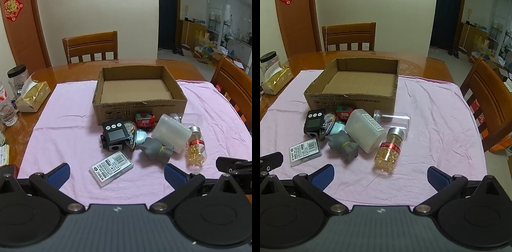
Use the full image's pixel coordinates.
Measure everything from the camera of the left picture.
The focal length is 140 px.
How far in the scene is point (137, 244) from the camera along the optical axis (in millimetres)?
37

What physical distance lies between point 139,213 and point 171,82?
1.607 feet

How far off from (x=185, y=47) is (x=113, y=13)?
2493 mm

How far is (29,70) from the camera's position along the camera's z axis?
60.72 inches

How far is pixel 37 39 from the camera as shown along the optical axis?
160.7cm

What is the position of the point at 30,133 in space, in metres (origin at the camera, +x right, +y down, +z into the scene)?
(-0.306, 0.022, 0.394)

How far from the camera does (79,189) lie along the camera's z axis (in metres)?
0.282

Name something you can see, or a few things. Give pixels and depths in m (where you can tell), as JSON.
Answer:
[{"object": "water bottle", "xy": [0, 100]}, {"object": "pink towel", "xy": [65, 135], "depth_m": 0.386}]

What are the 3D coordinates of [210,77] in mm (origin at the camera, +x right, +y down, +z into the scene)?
(1613, -931, 2314)

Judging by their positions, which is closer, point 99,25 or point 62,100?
point 62,100

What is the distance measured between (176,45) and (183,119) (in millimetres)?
4022

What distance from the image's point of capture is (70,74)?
0.656 metres

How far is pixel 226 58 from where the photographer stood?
0.567 m

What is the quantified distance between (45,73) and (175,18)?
3.932 meters

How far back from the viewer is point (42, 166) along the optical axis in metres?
0.316

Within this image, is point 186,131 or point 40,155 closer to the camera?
point 186,131

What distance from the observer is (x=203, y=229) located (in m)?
0.040

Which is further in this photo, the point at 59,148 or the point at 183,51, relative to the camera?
the point at 183,51
